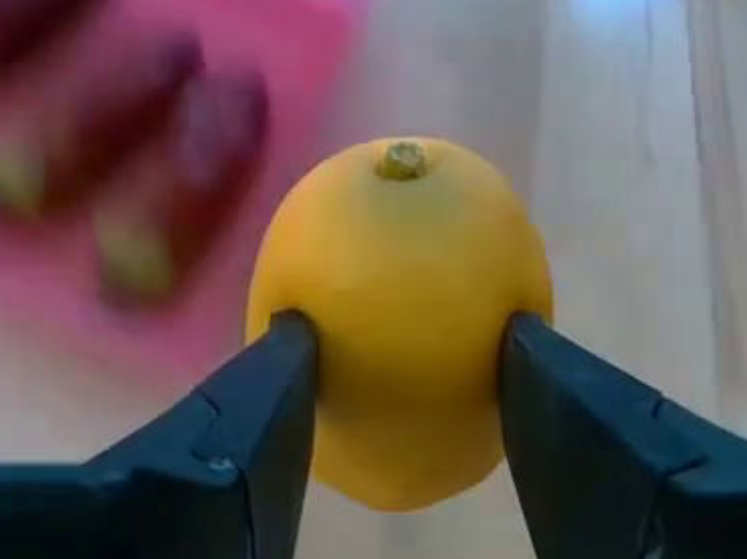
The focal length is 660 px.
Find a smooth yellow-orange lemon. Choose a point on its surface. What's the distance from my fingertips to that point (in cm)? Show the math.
Where the fingertips would meet: pixel (402, 353), depth ≈ 11.0 cm
Smooth yellow-orange lemon: pixel (400, 253), depth ≈ 9.9 cm
Forward = object depth - fingertip depth = 9.9 - 11.0 = -1.1 cm
Right of the fingertips ≈ -0.1 cm
Down from the fingertips ≈ -1.7 cm
Total distance = √(forward² + right² + down²) = √((-1.1)² + (-0.1)² + (-1.7)²) = 2.0 cm
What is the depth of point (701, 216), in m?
0.340
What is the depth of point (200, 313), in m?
0.270
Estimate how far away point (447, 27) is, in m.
0.375
